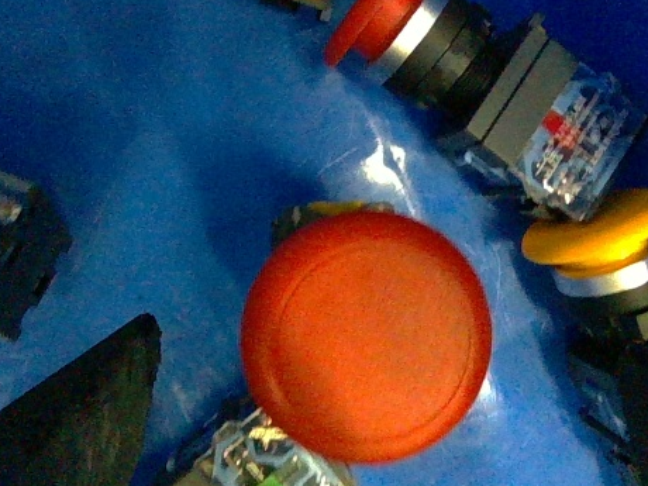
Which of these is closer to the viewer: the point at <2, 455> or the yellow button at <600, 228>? The point at <2, 455>
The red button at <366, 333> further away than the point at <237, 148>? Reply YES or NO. NO
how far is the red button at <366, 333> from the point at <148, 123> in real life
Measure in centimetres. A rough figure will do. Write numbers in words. Ten centimetres
